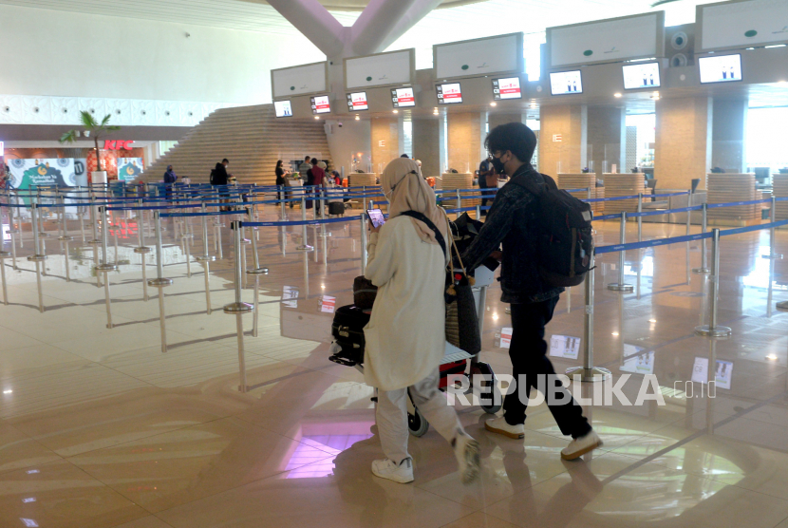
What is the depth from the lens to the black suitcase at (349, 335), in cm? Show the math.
Opposite edges: (353, 304), (344, 364)
Actual size across the line of sight ≈ 32.5 cm
Size in pixels = √((353 − 344)² + (364 − 304)²) = 61 px
Focal length ≈ 690 px
Distance from the camera = focal length × actual size / size in pixels = 690 × 32.5 / 61 = 367.6 cm
